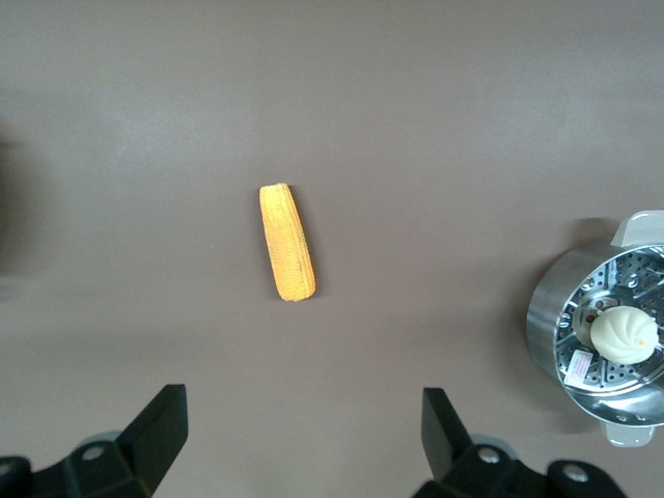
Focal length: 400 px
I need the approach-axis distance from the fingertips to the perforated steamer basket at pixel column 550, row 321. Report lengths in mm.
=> Around 337mm to go.
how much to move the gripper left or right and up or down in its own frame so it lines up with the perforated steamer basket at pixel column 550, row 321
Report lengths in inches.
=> Move the gripper 11.4in to the right and 2.8in down.
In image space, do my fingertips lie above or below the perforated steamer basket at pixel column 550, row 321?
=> The fingertips appear below the perforated steamer basket at pixel column 550, row 321 in the photo.
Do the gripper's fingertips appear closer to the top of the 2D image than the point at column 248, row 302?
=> No.
